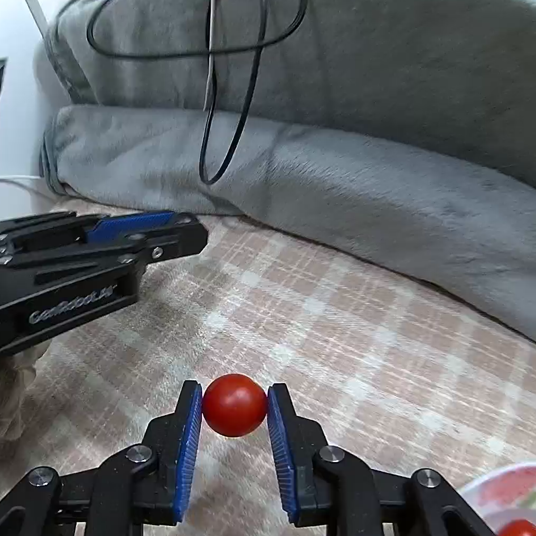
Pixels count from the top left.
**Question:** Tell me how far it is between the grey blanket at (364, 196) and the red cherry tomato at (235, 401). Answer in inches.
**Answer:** Around 5.5 inches.

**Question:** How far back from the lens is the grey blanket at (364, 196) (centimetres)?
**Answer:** Around 17.4 centimetres.

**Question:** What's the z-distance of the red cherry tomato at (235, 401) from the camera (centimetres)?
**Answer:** Around 12.1 centimetres.

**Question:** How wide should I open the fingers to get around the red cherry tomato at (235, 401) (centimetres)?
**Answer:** Around 2.5 centimetres.

